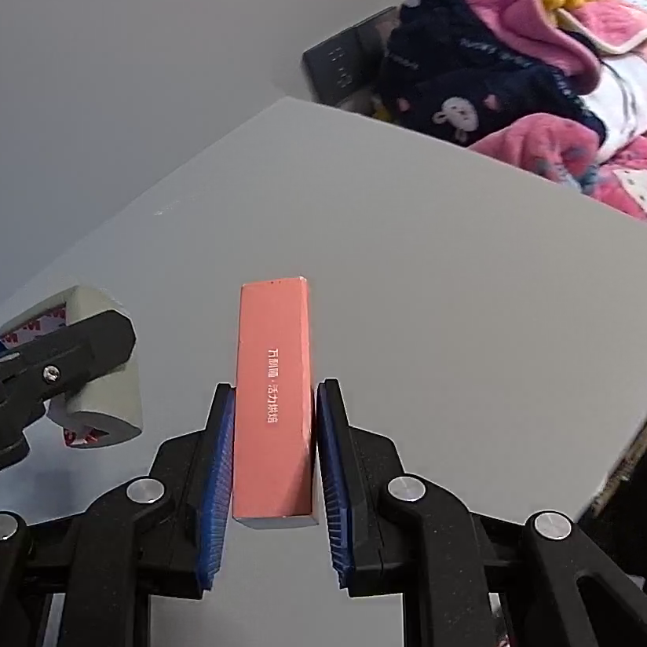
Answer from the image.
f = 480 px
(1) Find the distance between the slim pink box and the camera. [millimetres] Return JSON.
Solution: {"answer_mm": 117}
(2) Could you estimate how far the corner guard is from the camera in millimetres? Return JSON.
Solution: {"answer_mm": 151}
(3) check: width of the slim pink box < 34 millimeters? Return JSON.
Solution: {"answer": true}
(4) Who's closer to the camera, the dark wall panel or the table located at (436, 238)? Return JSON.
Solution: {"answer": "table"}
